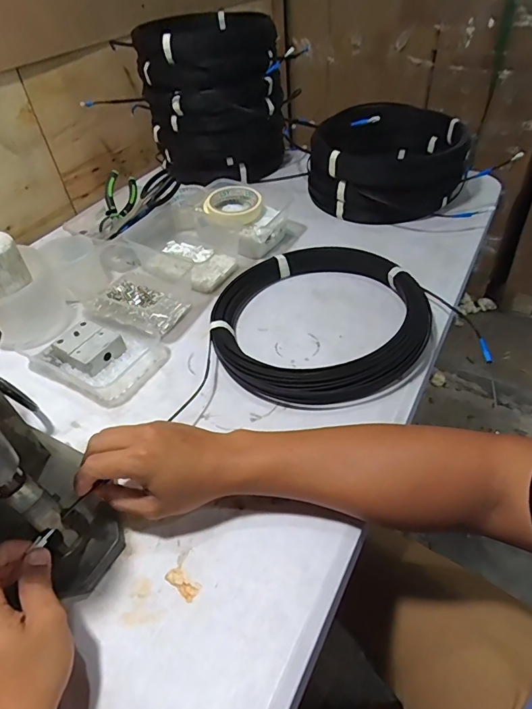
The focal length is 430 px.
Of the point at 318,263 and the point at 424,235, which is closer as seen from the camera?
the point at 318,263

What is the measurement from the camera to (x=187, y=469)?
368 millimetres

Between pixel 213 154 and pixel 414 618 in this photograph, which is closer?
pixel 414 618

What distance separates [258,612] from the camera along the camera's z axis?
35.1 cm

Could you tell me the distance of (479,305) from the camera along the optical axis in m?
1.634

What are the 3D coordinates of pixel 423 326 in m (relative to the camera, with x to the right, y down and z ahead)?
(0.198, -0.035, 0.538)

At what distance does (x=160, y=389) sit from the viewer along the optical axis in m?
0.549

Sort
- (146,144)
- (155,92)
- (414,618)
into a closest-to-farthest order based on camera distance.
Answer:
1. (414,618)
2. (155,92)
3. (146,144)

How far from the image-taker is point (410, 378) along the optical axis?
20.12 inches

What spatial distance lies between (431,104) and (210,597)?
5.102 ft

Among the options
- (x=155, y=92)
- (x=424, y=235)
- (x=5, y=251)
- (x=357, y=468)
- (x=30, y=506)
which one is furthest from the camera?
(x=155, y=92)

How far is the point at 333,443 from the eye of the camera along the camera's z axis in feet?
1.282

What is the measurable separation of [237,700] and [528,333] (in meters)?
1.646

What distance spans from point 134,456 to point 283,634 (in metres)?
0.184

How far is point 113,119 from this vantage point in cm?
100.6

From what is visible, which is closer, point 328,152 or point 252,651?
point 252,651

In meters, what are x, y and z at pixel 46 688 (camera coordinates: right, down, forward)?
(-0.144, 0.219, 0.281)

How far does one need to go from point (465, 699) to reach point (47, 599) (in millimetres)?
392

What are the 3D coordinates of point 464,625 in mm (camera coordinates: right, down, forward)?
(207, 282, 446)

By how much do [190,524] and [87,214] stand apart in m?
0.582

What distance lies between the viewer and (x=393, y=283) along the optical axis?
0.611 metres

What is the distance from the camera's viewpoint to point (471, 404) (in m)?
1.355

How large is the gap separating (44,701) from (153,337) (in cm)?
40.6
